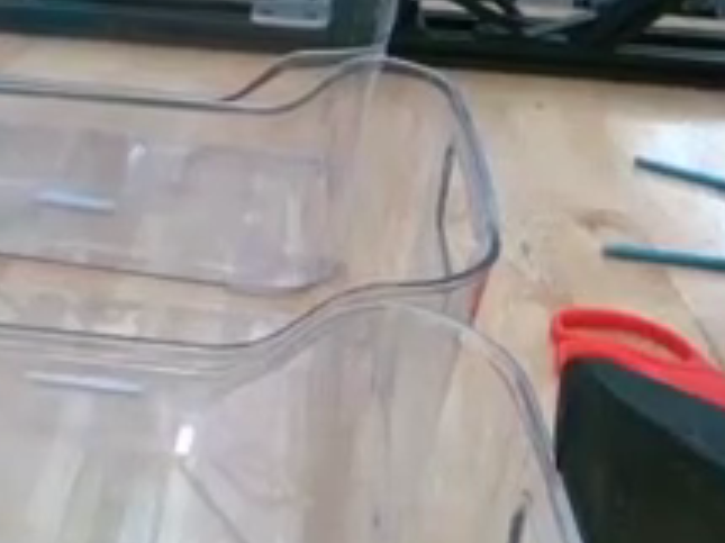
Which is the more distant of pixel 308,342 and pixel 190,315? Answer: pixel 190,315
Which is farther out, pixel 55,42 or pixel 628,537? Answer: pixel 55,42
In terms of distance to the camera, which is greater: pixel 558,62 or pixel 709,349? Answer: pixel 558,62
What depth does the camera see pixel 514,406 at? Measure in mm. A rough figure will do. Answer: approximately 410 mm
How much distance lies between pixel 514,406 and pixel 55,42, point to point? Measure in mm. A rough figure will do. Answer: approximately 455 mm
